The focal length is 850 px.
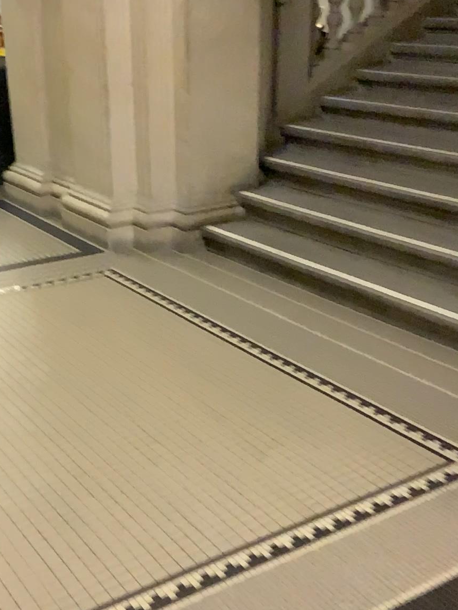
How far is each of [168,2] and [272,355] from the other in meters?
2.35

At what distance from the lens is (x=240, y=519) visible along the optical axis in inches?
99.9

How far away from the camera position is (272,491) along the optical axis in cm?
270

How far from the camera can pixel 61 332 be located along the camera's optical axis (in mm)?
3991

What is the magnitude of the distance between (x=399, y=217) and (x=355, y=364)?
1.40 m

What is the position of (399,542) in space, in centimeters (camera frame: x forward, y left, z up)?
(244, -49, -69)

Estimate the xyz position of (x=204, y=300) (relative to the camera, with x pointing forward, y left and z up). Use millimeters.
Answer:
(4420, 129, 22)

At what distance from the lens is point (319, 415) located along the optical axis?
126 inches

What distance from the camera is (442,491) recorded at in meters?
2.70

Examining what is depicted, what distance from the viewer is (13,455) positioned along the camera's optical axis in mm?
2892

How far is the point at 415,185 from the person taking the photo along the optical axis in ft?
15.5

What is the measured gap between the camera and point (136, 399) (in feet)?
10.9

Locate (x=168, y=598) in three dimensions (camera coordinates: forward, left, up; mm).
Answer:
(2184, 158, -772)

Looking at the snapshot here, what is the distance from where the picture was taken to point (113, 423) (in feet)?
10.3
